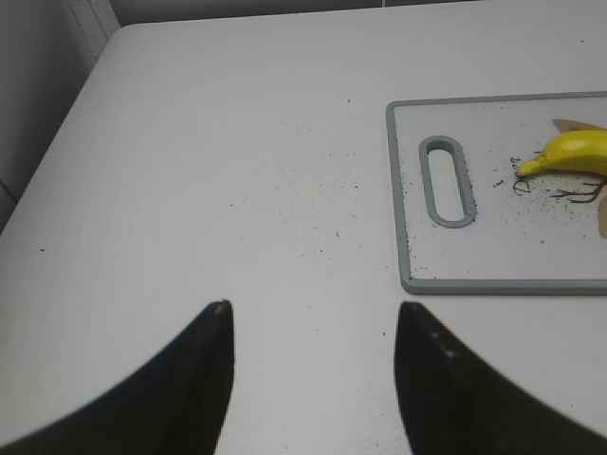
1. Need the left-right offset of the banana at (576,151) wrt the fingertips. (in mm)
Right by 226 mm
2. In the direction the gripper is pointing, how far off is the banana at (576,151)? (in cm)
29.4 cm
